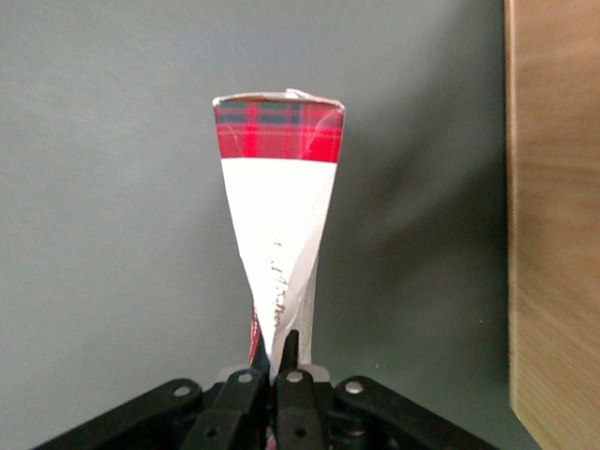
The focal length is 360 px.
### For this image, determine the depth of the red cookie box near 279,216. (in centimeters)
13 cm from the camera.

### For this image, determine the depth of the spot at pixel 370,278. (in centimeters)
28 cm from the camera.

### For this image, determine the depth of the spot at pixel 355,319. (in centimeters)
29 cm from the camera.

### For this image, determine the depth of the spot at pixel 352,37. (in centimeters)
23 cm from the camera.

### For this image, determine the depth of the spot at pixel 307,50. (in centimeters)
23 cm from the camera.

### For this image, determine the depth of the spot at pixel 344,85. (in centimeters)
24 cm from the camera.

